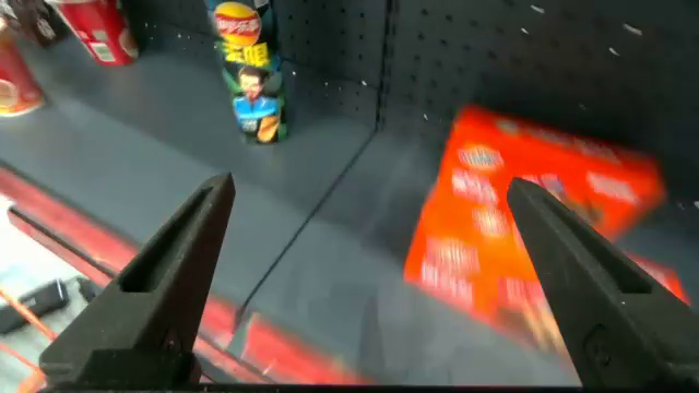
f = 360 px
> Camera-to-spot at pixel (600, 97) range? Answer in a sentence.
It's roughly 33.7 centimeters from the lens.
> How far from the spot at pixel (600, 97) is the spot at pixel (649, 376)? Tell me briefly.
35.4 centimeters
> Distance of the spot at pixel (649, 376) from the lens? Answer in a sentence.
I'd estimate 6.3 centimeters.
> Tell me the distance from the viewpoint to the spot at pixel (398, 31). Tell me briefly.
Roughly 38.4 centimeters.
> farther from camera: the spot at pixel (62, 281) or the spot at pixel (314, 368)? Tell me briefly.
The spot at pixel (62, 281), I'd say.
